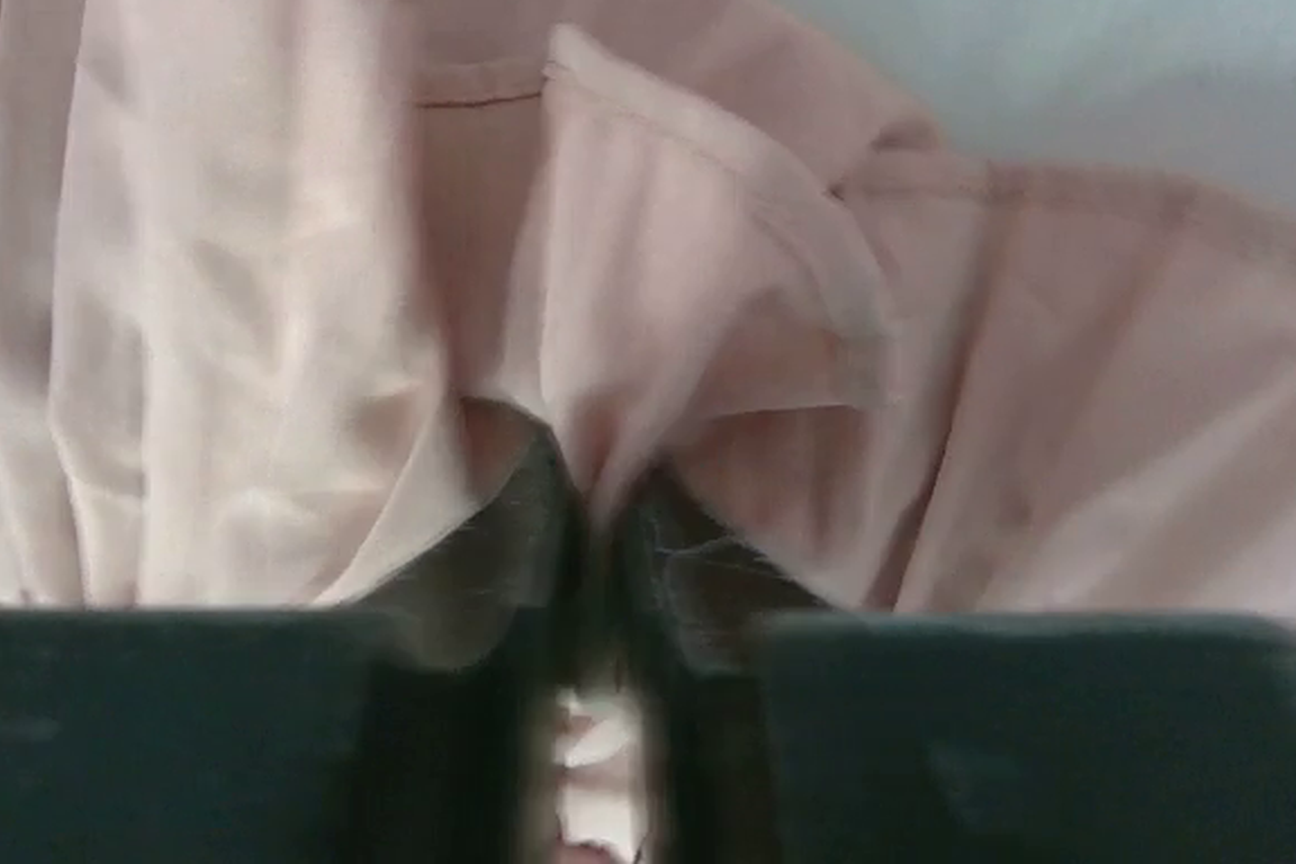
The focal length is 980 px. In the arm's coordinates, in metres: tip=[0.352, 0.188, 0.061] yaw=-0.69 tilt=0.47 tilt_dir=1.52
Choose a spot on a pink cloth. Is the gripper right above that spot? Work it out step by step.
Pink cloth: at (190, 167)
Spot straight below the gripper: (672, 288)
Gap right in the image: about -0.066 m
Gap up in the image: about 0.035 m
Image right, in the arm's axes = (cos(yaw), sin(yaw)) = (cos(-0.69), sin(-0.69)) = (0.771, -0.637)
Image up, in the arm's axes = (-sin(yaw), cos(yaw)) = (0.637, 0.771)
Move = gap right * image right + gap up * image up = -0.066 * (0.771, -0.637) + 0.035 * (0.637, 0.771) = (-0.029, 0.069) m
Target = tip + move = (0.352, 0.188) + (-0.029, 0.069) = (0.323, 0.257) m
Length of the move = sqrt((-0.029)^2 + 0.069^2) = 0.075 m
Lined up (within 0.02 m)? 0.075 >= 0.02, so no
